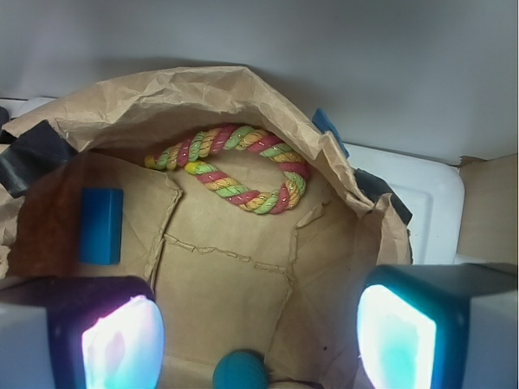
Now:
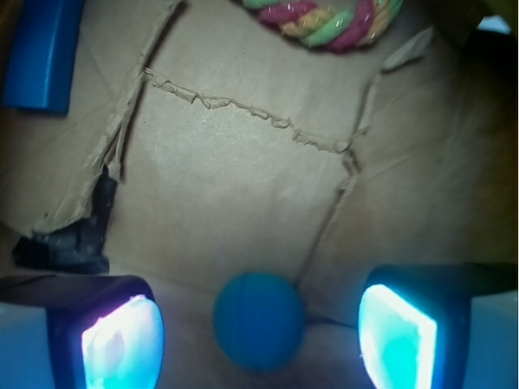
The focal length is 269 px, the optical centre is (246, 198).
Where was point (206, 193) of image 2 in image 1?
[204, 304]
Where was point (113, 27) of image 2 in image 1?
[143, 210]
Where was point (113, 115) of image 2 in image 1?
[147, 265]
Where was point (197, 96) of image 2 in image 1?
[195, 248]
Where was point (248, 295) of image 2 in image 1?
[231, 368]
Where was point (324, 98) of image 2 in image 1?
[269, 241]
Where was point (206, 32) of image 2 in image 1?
[197, 210]
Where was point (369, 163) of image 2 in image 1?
[300, 277]
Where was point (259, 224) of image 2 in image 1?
[238, 320]
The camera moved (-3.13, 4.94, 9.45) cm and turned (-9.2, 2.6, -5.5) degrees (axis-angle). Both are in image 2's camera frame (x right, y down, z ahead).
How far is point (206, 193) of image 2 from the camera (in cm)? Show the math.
In image 1: (204, 304)
Lens distortion: small
Without the rotation = (204, 304) rotated by (9.2, -2.6, 5.5) degrees = (186, 253)
Parallax in y = 253 − 193 = 60 px
Pixels from centre = 253 − 198 = 55 px
Depth = (focal length × move down − pixels from centre × move ahead) / parallax = (269 × 4.94 − 55 × 9.45) / 60 = (1328.86 − 519.75) / 60 = 809.11 / 60 = 13.5 cm
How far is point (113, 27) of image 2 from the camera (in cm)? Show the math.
In image 1: (143, 210)
Lens distortion: too large to triangulate
Depth ≈ 12.4 cm
